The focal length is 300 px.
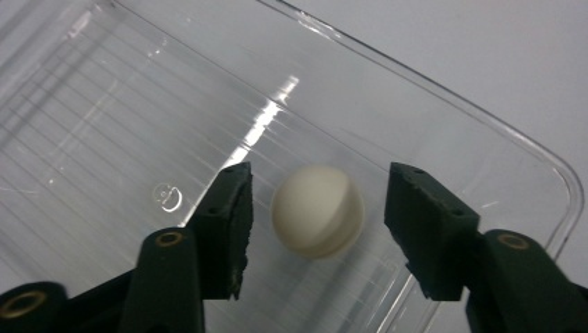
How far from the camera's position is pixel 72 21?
7.99 inches

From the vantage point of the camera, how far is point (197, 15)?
0.198 m

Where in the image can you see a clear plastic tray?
(104,104)

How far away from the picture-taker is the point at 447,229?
7.1 centimetres

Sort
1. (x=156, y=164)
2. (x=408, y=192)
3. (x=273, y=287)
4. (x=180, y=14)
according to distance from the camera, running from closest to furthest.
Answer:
(x=408, y=192) < (x=273, y=287) < (x=156, y=164) < (x=180, y=14)

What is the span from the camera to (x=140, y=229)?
0.164 metres

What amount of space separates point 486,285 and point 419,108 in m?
0.127

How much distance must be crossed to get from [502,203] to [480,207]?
12 mm

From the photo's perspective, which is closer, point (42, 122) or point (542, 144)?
point (542, 144)

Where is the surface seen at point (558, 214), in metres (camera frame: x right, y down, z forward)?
(0.135, 0.024, 0.153)

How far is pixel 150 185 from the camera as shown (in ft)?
0.558

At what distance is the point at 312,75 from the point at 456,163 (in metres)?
0.095

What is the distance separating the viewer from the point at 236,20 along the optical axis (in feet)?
0.641

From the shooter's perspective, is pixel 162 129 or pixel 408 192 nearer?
pixel 408 192

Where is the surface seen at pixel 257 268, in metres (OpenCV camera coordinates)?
(-0.019, 0.052, 0.155)

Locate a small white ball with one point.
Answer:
[318,211]

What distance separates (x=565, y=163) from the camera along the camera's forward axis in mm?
158

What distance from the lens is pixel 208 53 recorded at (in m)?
0.190
